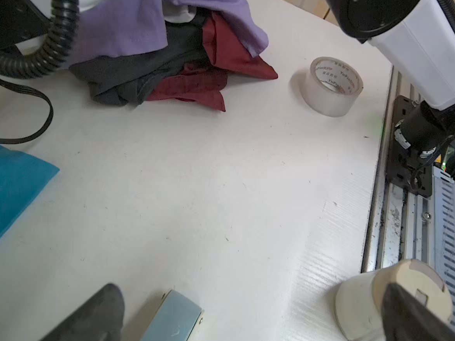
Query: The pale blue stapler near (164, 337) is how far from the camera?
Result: Maybe 8.2 inches.
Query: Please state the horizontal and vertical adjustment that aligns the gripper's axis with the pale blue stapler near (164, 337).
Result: 2.8 inches to the left and 5.1 inches down in the end effector's frame.
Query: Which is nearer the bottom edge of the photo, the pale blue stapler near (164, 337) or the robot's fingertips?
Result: The pale blue stapler near (164, 337) is closer to the bottom edge than the robot's fingertips.
